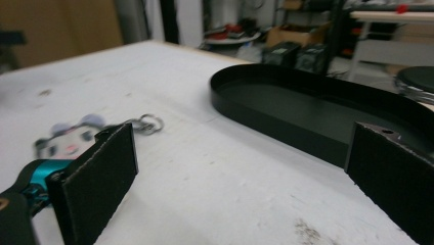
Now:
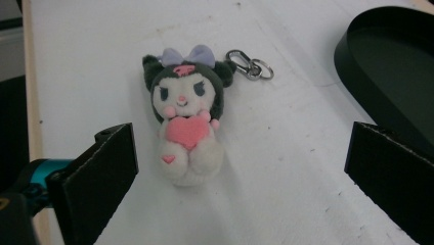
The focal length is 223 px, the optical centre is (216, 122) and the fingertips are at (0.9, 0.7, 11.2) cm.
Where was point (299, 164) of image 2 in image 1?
[203, 176]
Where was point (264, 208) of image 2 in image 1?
[181, 222]
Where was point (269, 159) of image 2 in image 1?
[176, 182]
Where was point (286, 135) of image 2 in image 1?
[186, 160]
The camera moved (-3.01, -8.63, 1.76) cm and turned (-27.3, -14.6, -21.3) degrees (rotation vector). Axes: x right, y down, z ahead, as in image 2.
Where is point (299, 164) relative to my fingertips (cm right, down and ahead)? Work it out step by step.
Match in image 1: (203, 176)
Lens distortion: small
Corrected for the turn = (203, 176) rotated by (27.3, 14.6, 21.3) degrees = (261, 72)
Shift in y = 72 - 164 = -92 px
Pixels from centre = 72 - 122 = -50 px
Depth = (focal length * move down - pixels from centre * move ahead) / shift = (223 * (-8.63) - (-50) * 1.76) / (-92) = (-1924.49 - (-88)) / (-92) = -1836.49 / (-92) = 20.0 cm
Right of the camera = (x - centre x) * depth / focal length = (299 - 216) * 20.0 / 223 = 7.4 cm
Down from the camera = (y - centre y) * depth / focal length = (164 - 122) * 20.0 / 223 = 3.8 cm
Offset = (right, down, depth) - fingertips = (7.4, 3.8, 20.0) - (0.9, 0.7, 11.2) = (6.5, 3.1, 8.8) cm
Between the fingers? no
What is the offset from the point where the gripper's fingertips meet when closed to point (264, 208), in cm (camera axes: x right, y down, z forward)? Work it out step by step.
Match in image 1: (181, 222)
Lens distortion: small
Corrected for the turn = (181, 222) rotated by (27.3, 14.6, 21.3) degrees = (227, 104)
Shift in y = 104 - 208 = -104 px
Pixels from centre = 104 - 122 = -18 px
Depth = (focal length * move down - pixels from centre * move ahead) / shift = (223 * (-8.63) - (-18) * 1.76) / (-104) = (-1924.49 - (-31.68)) / (-104) = -1892.81 / (-104) = 18.2 cm
Right of the camera = (x - centre x) * depth / focal length = (264 - 216) * 18.2 / 223 = 3.9 cm
Down from the camera = (y - centre y) * depth / focal length = (208 - 122) * 18.2 / 223 = 7.0 cm
Offset = (right, down, depth) - fingertips = (3.9, 7.0, 18.2) - (0.9, 0.7, 11.2) = (3.0, 6.3, 7.0) cm
Between the fingers? no
